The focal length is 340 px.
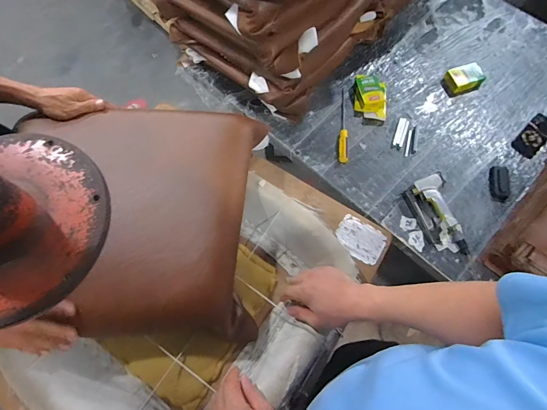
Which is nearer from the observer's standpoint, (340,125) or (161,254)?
(161,254)

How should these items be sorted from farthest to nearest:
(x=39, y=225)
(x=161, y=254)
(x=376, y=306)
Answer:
1. (x=161, y=254)
2. (x=376, y=306)
3. (x=39, y=225)

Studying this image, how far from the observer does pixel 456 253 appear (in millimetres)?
982

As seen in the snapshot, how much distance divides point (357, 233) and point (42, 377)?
611 mm

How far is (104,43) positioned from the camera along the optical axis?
7.455 feet

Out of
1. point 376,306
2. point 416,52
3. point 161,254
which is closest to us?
point 376,306

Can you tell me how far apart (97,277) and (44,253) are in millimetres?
341

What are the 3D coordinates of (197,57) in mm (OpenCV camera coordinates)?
(-249, -480, 1111)

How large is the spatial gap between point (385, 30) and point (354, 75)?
190 mm

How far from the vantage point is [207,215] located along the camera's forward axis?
1.996 feet

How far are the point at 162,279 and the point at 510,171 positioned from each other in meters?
1.078

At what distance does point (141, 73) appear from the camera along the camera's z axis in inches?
86.99

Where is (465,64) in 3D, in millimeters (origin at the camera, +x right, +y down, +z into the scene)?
(656, -481, 1168)

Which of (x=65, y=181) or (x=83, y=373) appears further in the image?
(x=83, y=373)

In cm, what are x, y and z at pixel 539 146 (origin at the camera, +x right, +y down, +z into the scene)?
(85.8, -18.9, 110.0)

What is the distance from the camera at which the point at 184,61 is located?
1.225m

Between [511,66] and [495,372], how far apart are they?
1.314m

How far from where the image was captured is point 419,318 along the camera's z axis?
0.486m

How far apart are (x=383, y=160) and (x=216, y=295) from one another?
0.746 m

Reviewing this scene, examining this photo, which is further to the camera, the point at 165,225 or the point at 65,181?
the point at 165,225

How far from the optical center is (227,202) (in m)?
0.615

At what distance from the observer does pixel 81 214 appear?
247 mm

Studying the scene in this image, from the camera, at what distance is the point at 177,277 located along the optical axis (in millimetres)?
571
